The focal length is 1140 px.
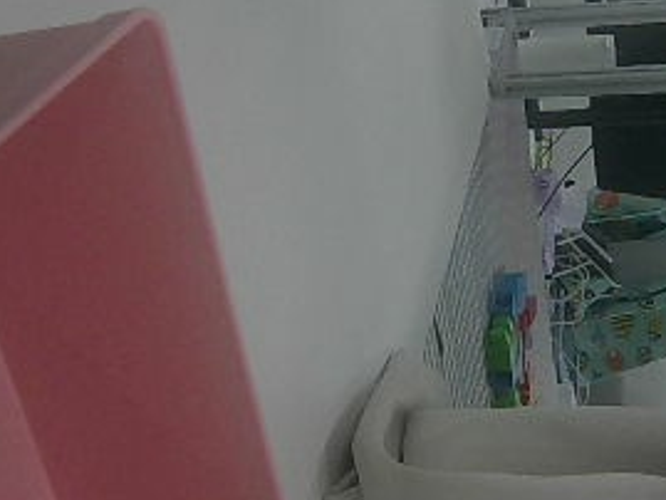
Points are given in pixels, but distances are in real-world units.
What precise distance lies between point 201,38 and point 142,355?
26.5cm

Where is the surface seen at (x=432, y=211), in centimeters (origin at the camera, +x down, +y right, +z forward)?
(-4.2, 10.8, 124.3)

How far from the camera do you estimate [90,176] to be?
16.65 inches

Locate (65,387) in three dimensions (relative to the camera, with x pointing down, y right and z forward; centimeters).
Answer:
(5.5, -10.7, 48.2)

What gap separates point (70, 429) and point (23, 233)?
0.095 metres

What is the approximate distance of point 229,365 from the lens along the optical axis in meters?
0.457

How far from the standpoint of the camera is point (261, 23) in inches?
30.04

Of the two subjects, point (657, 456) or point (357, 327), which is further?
point (357, 327)

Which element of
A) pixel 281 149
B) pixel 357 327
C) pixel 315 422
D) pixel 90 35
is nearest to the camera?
pixel 90 35

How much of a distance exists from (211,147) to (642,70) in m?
1.005

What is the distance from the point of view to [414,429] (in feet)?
3.078

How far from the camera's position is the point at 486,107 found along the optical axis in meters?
1.585

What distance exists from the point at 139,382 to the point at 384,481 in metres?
0.400

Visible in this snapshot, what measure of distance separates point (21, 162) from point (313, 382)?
454mm

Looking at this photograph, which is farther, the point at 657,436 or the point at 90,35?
the point at 657,436

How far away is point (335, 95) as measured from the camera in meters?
0.917

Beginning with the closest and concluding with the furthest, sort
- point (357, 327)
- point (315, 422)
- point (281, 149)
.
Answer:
point (281, 149)
point (315, 422)
point (357, 327)

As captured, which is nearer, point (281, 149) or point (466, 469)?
point (281, 149)

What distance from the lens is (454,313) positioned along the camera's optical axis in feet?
4.380

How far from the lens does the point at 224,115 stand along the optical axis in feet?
2.304

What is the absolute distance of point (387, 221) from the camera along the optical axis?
1061 millimetres

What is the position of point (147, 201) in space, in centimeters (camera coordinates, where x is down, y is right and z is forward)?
(-1.8, -6.7, 42.3)

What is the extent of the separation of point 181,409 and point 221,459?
0.093 feet
